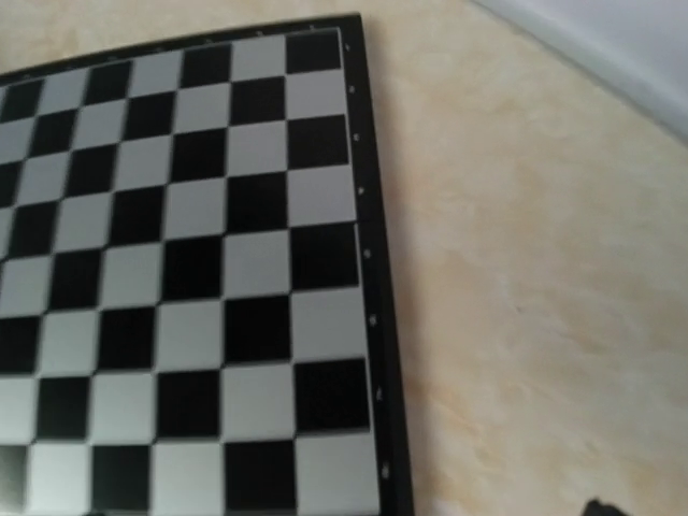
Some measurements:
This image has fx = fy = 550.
viewer distance to pixel (423, 463): 9 inches.
viewer distance to pixel (56, 55): 14 inches.
viewer distance to pixel (448, 101): 12 inches.
viewer distance to pixel (32, 292): 10 inches.
viewer distance to pixel (516, 466): 9 inches.
viewer distance to pixel (570, 149): 11 inches.
